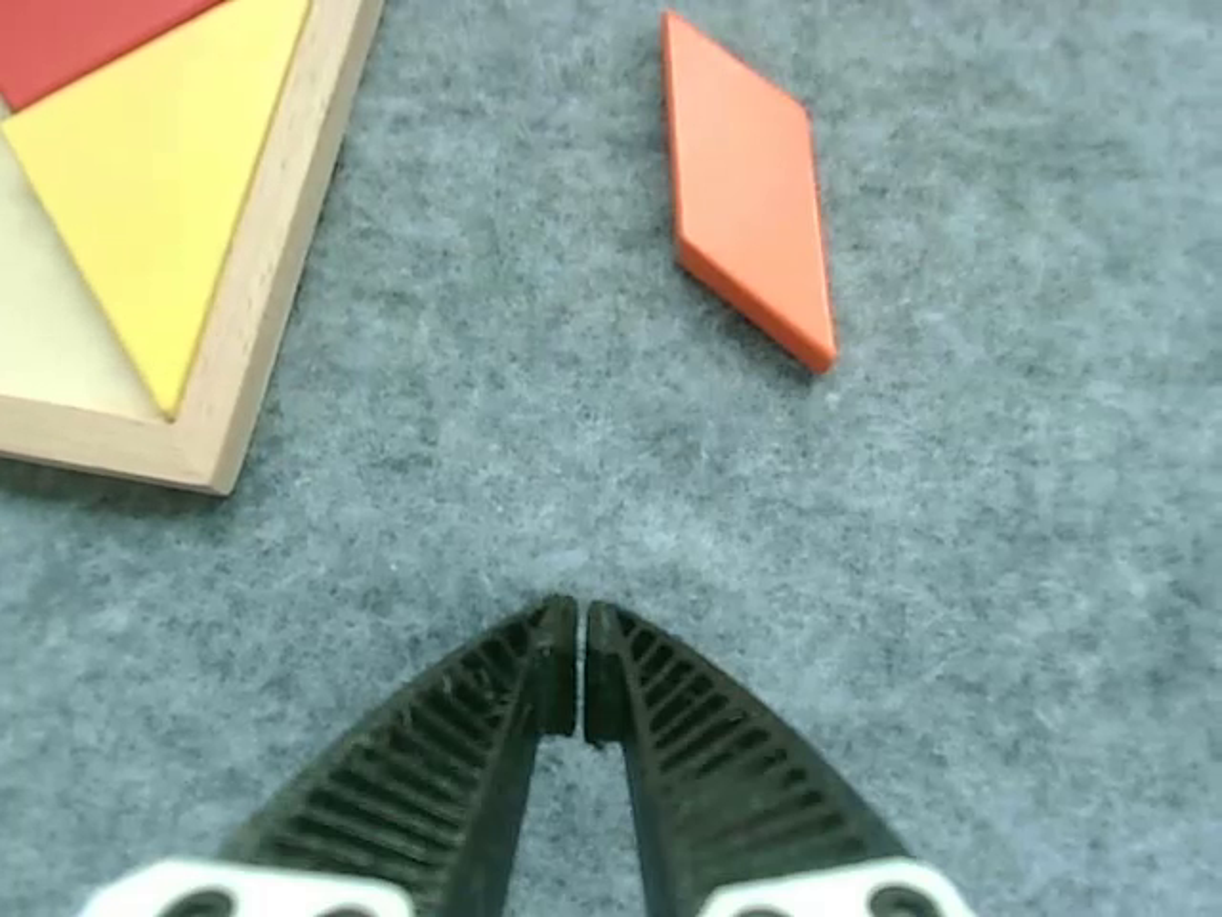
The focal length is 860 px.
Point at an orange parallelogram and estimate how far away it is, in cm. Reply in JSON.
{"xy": [749, 234], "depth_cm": 15.1}
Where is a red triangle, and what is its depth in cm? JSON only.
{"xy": [52, 39], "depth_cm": 16.3}
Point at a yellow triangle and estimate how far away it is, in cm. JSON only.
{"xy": [138, 157], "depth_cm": 15.6}
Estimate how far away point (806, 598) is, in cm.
14.3
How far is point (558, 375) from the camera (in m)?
0.15
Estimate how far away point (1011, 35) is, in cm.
17.1
